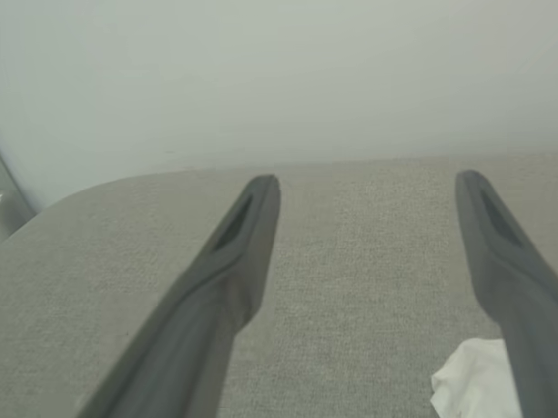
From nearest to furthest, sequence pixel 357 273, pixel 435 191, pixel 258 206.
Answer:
pixel 258 206 → pixel 357 273 → pixel 435 191

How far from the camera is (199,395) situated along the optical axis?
7.3 cm

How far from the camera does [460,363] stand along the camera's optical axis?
0.230m

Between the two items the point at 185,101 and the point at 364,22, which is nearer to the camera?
the point at 364,22

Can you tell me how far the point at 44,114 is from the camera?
72.9cm

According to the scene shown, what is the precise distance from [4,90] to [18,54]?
0.230 feet

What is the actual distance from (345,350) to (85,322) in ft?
0.586

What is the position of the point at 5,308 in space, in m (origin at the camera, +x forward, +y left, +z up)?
(0.373, 0.190, -0.069)

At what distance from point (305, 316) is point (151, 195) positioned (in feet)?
0.811

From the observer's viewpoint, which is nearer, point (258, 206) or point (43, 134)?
point (258, 206)

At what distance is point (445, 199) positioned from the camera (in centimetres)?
35.4

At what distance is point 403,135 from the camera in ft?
1.948

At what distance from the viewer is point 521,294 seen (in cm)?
6.9

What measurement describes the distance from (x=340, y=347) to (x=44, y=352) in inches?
7.41

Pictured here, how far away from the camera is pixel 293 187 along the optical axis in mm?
429

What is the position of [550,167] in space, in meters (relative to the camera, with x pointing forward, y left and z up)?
(0.362, -0.244, 0.035)

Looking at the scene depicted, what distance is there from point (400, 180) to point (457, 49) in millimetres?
230

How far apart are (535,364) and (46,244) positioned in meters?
0.442

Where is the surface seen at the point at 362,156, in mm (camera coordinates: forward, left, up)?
(626, -118, 74)

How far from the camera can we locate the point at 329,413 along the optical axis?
0.233 m

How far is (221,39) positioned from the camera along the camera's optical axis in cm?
58.6

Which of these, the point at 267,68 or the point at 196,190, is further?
the point at 267,68

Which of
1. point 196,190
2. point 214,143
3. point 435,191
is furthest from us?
point 214,143
